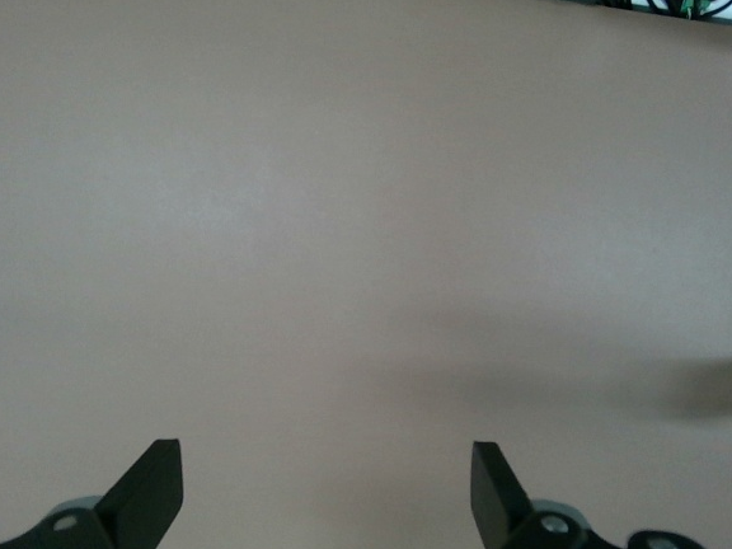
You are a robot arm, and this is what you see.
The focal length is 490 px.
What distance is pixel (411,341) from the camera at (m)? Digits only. 0.629
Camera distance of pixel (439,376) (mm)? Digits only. 631
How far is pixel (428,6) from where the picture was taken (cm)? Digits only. 60.8
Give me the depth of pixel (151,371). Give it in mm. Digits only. 624
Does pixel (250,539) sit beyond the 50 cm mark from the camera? yes
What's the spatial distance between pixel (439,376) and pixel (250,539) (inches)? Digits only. 12.9
